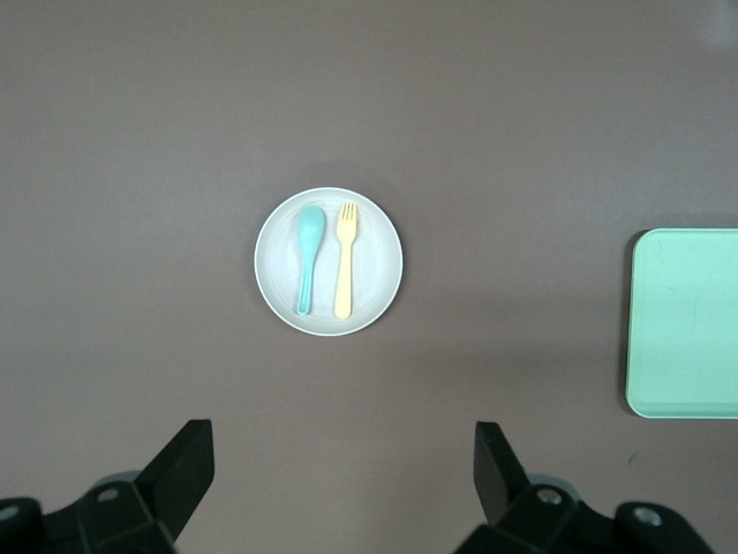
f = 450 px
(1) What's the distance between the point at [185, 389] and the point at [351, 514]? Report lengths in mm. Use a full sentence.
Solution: The actual distance between the point at [185, 389] and the point at [351, 514] is close to 304 mm.
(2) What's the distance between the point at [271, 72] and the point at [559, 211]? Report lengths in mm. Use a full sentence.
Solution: The actual distance between the point at [271, 72] and the point at [559, 211] is close to 438 mm.
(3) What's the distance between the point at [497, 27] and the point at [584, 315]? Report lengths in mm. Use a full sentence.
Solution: The actual distance between the point at [497, 27] and the point at [584, 315] is close to 412 mm.
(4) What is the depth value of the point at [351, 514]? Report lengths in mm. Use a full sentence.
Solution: Along the camera's viewing axis, the point at [351, 514] is 656 mm out.
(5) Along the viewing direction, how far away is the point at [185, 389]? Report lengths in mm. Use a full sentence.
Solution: In this image, the depth of the point at [185, 389] is roughly 642 mm.
